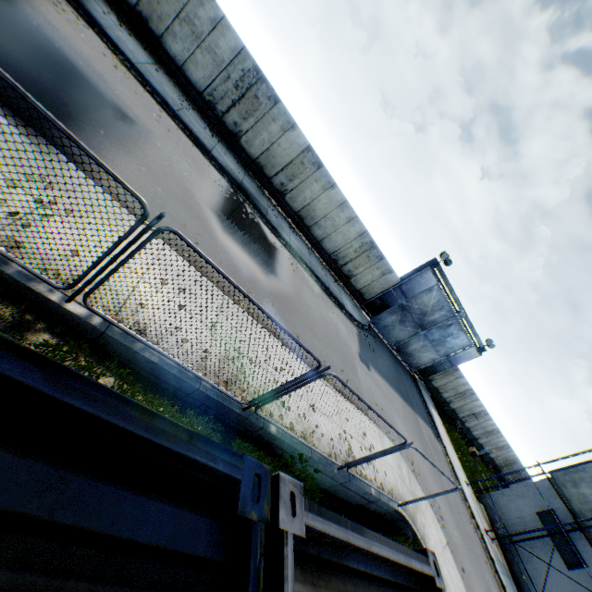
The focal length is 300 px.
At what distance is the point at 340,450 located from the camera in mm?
8672

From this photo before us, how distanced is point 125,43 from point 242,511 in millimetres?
15696

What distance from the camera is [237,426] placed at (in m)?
6.46

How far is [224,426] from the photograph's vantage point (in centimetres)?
619

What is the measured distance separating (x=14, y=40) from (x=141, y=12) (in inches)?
322

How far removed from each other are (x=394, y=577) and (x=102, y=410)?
2805mm

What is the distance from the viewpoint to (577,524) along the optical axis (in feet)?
54.9

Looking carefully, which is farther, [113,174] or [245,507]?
[113,174]

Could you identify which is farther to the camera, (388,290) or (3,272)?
(388,290)

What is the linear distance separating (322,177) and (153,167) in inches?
393

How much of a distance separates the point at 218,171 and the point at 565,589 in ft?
98.1

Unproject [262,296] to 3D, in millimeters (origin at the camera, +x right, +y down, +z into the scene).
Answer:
(-1164, 16, 10203)

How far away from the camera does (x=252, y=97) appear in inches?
555

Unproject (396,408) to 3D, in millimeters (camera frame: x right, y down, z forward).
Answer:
(5700, 6383, 16812)

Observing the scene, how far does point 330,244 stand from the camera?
19.0 m

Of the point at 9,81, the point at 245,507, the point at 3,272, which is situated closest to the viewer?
the point at 245,507

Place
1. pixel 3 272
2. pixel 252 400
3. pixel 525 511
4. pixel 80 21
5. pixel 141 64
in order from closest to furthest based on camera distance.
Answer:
pixel 3 272 → pixel 252 400 → pixel 80 21 → pixel 141 64 → pixel 525 511

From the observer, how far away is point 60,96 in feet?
22.8

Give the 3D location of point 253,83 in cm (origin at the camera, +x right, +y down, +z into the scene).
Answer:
(-196, -988, 1378)

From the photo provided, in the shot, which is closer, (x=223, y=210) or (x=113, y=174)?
(x=113, y=174)

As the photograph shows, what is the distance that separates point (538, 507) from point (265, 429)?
24.5 meters

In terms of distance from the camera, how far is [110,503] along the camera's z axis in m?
1.16

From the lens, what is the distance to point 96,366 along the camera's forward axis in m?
4.34
